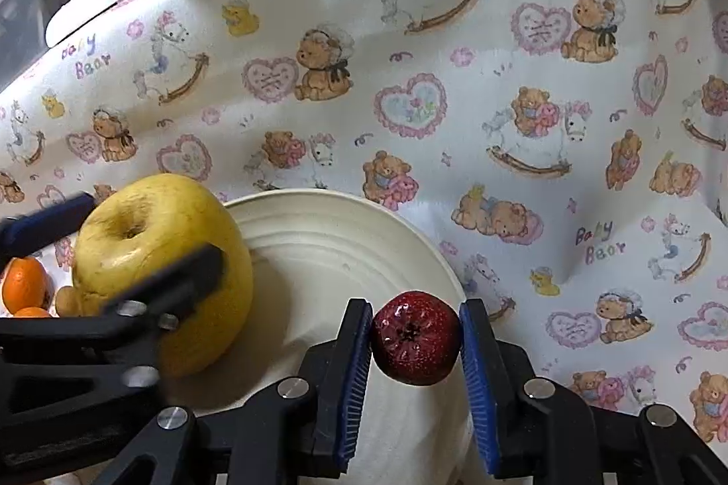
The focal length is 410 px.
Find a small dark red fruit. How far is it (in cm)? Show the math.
Position in the image: (416, 337)
Edge pixels: (402, 383), (428, 293)
Span in pixels = sqrt((428 - 402)**2 + (383 - 293)**2) = 94 px
True span ~ 2.6 cm
Depth = focal length * true span / span in pixels = 410 * 2.6 / 94 = 11.3 cm
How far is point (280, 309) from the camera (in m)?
0.179
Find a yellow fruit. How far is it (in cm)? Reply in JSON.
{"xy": [164, 253], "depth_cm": 12.7}
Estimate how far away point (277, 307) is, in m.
0.180
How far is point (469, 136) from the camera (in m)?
0.201
